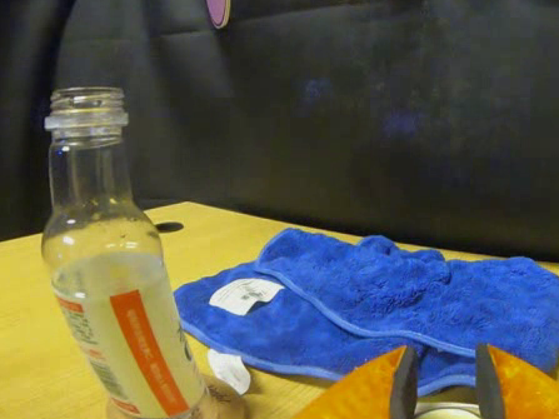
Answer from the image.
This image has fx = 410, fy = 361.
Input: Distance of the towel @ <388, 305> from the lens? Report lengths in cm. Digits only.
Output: 30.6
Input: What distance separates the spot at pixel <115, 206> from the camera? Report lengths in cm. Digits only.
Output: 18.4
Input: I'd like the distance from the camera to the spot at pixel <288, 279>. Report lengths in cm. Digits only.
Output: 41.4
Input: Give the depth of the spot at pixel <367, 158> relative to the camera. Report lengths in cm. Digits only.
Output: 50.9
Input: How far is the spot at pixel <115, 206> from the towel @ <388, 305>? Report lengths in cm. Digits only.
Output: 22.3
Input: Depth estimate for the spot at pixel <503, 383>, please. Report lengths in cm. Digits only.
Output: 9.7
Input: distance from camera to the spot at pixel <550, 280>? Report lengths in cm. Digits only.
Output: 27.7
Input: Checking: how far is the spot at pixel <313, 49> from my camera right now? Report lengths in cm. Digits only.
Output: 49.8
